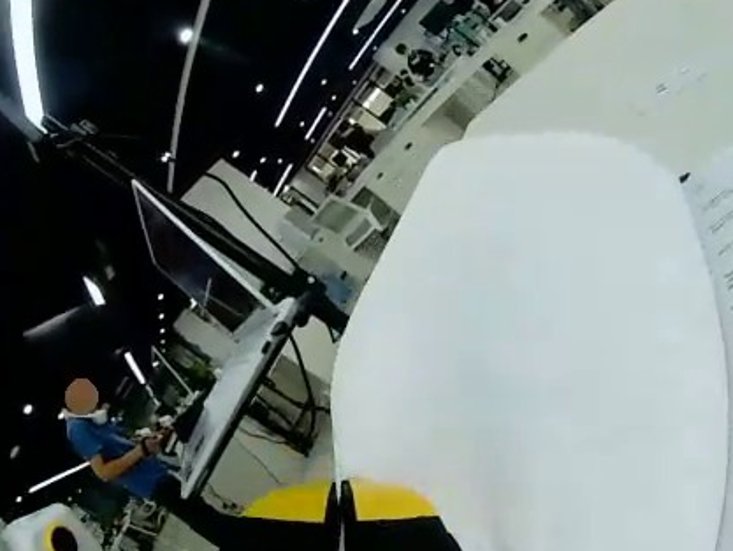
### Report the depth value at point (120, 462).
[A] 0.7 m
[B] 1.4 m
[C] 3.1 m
B

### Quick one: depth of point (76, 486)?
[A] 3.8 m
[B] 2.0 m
A

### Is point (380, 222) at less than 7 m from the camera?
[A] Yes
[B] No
A

